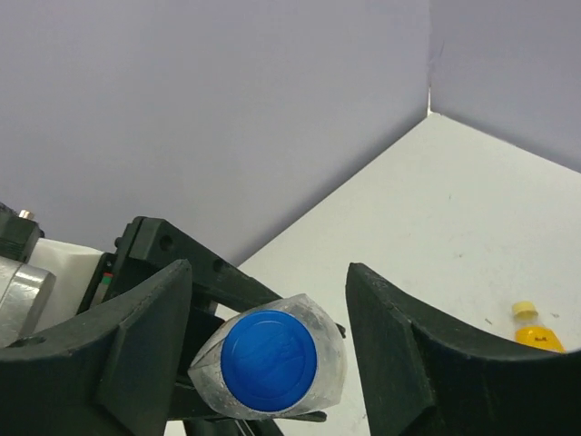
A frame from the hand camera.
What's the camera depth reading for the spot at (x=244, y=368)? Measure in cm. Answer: 11.5
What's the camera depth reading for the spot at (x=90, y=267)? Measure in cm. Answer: 18.1
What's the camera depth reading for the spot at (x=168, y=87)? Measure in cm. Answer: 52.6
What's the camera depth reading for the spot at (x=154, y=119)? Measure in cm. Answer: 53.6
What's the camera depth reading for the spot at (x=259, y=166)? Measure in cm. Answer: 70.1
